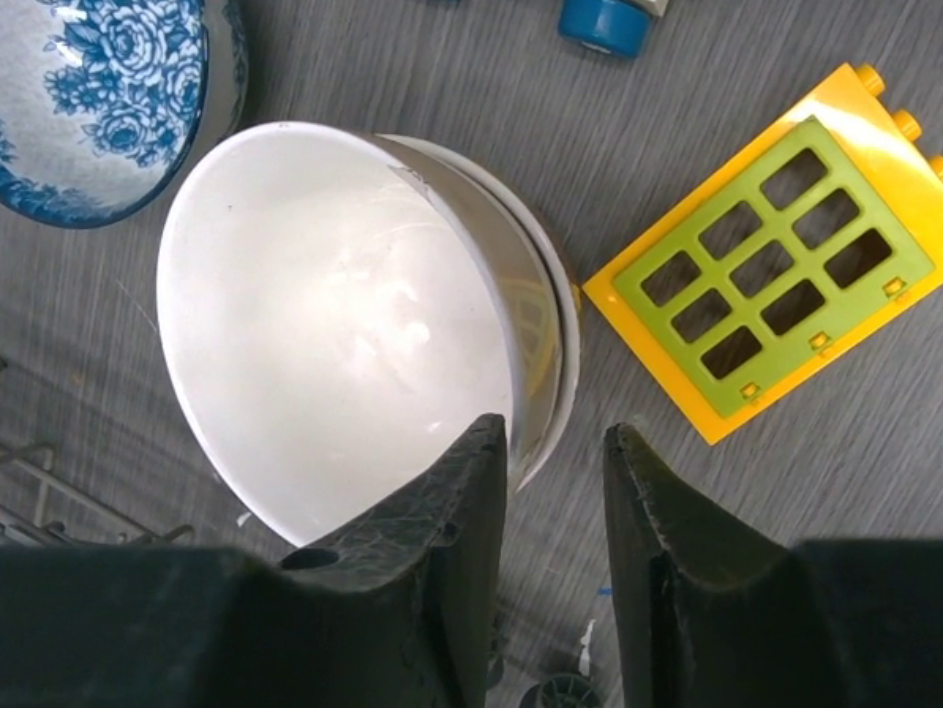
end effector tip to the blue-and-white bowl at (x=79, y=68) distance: 0.242 m.
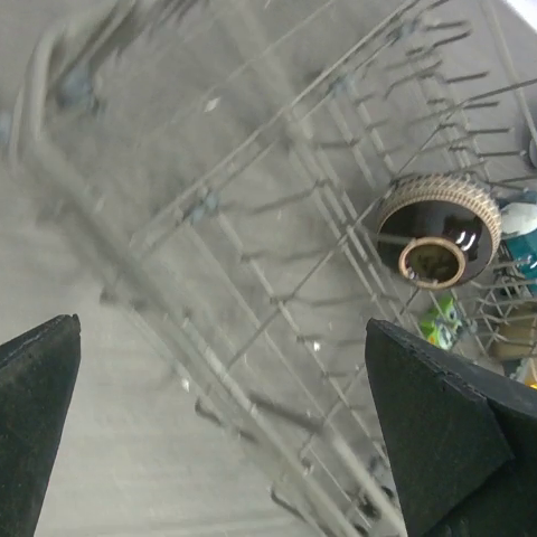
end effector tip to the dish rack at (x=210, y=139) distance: 0.280 m.
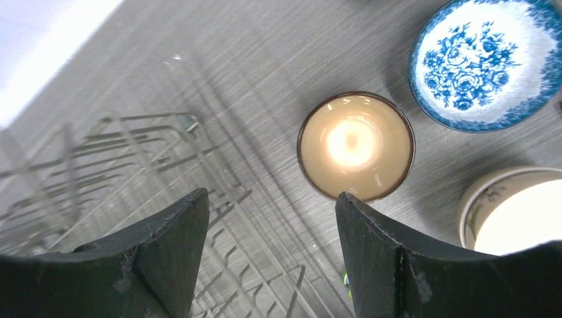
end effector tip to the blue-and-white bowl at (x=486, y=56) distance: 0.269 m.
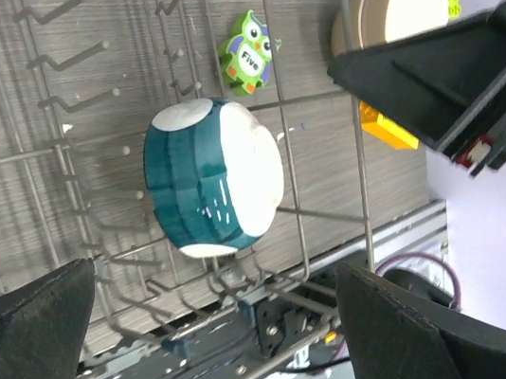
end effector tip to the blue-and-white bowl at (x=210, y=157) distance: 0.108 m.
